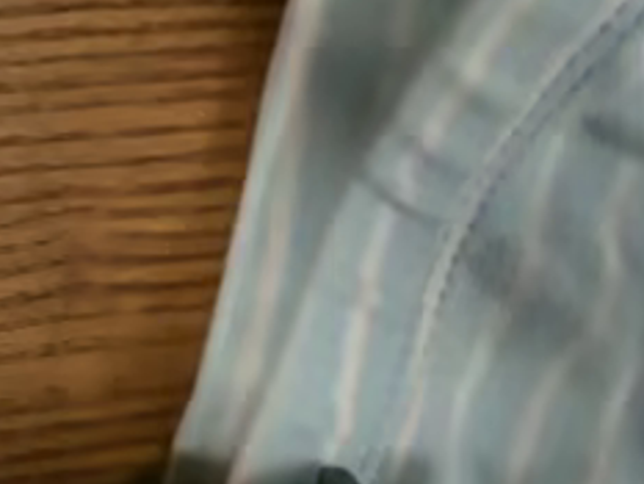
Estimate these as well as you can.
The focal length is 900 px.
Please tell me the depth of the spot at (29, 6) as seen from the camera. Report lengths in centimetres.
8.8
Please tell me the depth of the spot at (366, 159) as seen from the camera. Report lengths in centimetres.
10.1
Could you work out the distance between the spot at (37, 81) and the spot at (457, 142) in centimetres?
4.7
